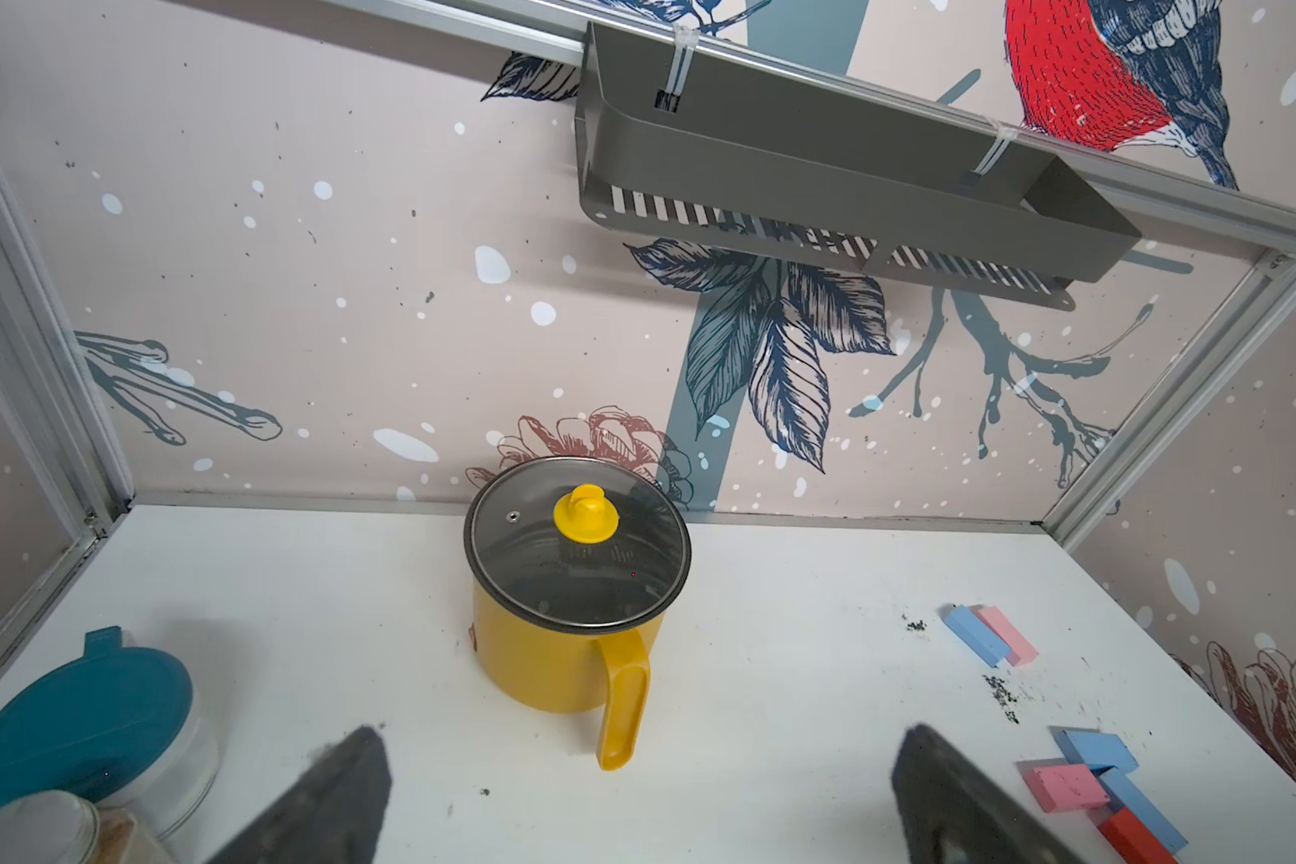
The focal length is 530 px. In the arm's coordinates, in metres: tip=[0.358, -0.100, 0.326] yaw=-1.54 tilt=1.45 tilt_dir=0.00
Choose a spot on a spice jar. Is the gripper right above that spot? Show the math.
Spice jar: pixel (58, 862)
Spot straight below the gripper: below the image
Error right in the image: about -0.198 m
Error up in the image: about 0.040 m
Image right, in the arm's axes = (cos(yaw), sin(yaw)) = (cos(-1.54), sin(-1.54)) = (0.031, -1.000)
Image up, in the arm's axes = (-sin(yaw), cos(yaw)) = (1.000, 0.031)
Move = error right * image right + error up * image up = -0.198 * (0.031, -1.000) + 0.040 * (1.000, 0.031) = (0.034, 0.199) m
Goal = tip + move = (0.358, -0.100) + (0.034, 0.199) = (0.392, 0.099) m
Length of the move = sqrt(0.034^2 + 0.199^2) = 0.202 m
Lined up (within 0.02 m)? 0.202 >= 0.02, so no
